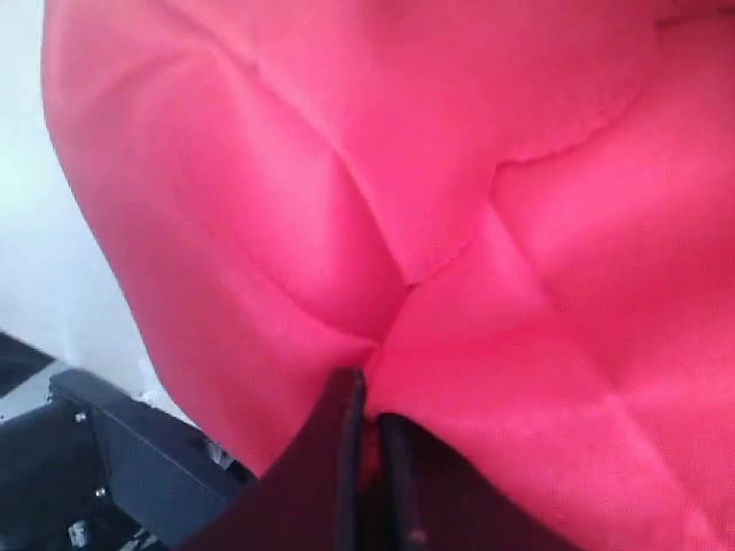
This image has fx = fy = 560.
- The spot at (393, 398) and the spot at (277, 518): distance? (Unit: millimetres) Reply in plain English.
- About 38 mm.
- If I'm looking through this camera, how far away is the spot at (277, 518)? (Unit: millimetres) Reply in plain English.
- I'd estimate 66 mm.
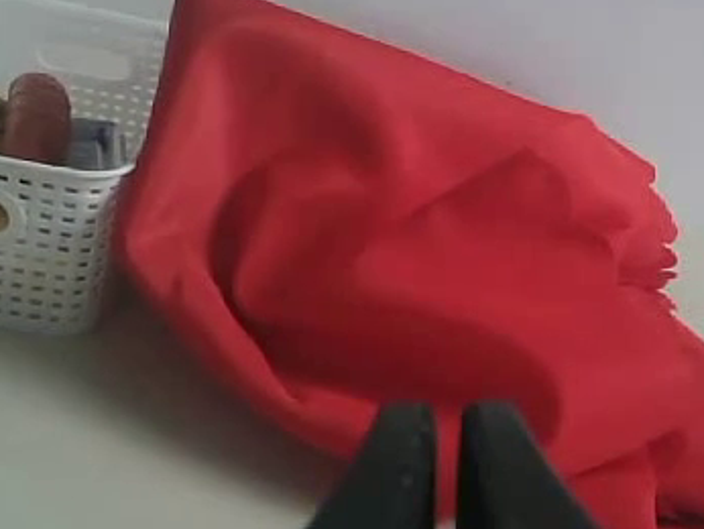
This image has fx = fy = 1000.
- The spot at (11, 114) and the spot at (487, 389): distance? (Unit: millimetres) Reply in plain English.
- About 267 mm.
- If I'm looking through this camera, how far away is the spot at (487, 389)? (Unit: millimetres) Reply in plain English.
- I'd estimate 402 mm.
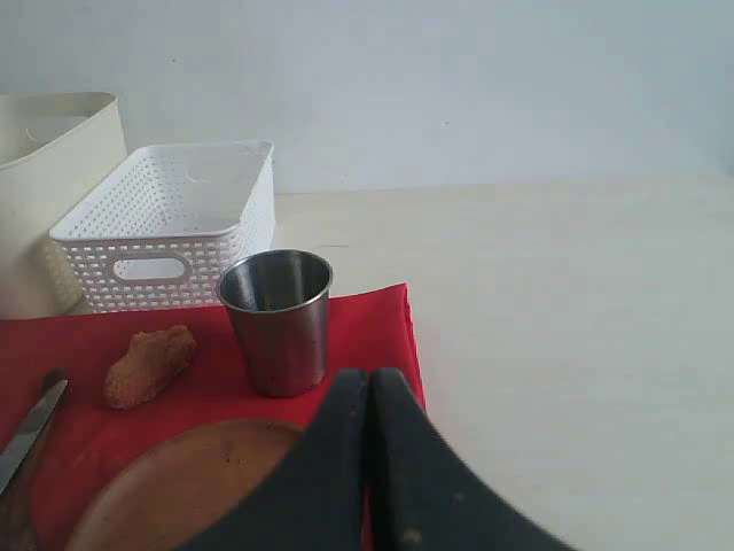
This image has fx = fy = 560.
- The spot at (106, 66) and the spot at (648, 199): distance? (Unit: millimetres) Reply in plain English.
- About 623 mm.
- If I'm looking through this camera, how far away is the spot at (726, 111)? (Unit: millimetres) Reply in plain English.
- I'd estimate 649 mm.
